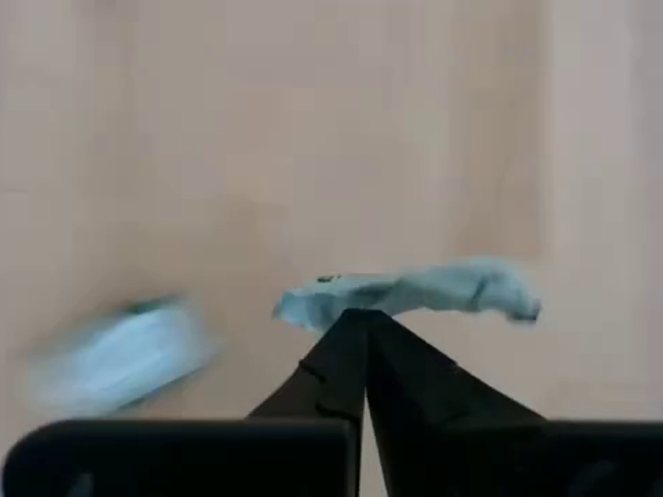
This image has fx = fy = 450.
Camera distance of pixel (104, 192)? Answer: 0.155 m
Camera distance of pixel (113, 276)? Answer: 0.155 m
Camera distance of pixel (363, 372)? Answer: 0.074 m
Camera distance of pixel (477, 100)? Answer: 0.191 m
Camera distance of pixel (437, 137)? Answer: 0.186 m
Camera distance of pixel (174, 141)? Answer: 0.162 m
